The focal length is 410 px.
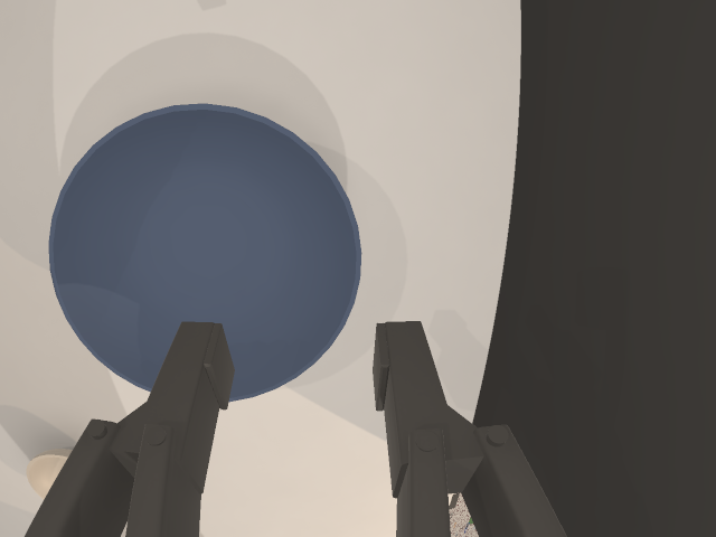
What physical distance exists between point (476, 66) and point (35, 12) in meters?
0.29

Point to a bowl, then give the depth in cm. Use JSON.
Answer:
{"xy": [205, 245], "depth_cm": 25.0}

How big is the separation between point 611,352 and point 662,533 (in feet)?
0.62

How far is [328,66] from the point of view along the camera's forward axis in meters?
0.23

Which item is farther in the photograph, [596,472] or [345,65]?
[596,472]

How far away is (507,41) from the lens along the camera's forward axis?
24.9 cm

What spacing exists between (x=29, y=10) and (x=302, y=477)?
17.10 inches

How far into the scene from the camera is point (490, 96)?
0.861ft

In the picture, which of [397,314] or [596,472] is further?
[596,472]

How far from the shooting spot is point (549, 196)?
423 mm

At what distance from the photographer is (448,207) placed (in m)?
0.29

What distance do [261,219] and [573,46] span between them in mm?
352

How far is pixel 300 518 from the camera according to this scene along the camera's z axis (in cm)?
38.4

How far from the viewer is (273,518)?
0.38 meters

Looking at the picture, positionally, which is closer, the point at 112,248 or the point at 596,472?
the point at 112,248

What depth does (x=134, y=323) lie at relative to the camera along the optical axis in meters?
0.24

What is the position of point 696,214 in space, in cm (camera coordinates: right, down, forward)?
(26.0, -4.1, 24.3)

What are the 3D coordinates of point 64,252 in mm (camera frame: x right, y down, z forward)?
(-163, -9, 190)
